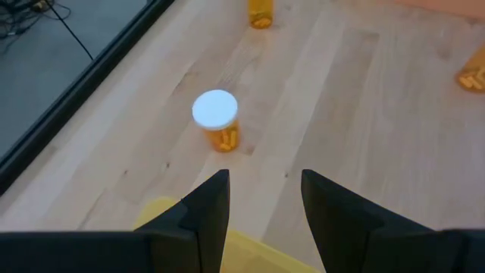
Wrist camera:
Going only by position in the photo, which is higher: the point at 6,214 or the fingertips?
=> the fingertips
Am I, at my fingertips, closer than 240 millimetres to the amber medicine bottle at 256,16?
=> no
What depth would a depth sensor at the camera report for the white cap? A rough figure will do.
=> around 240 millimetres
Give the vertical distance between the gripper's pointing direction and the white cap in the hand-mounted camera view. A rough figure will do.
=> up 2 millimetres
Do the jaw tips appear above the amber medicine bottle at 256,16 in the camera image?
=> no
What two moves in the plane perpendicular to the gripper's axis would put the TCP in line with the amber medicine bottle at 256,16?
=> right 7 millimetres, then up 102 millimetres
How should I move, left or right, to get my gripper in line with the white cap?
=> left
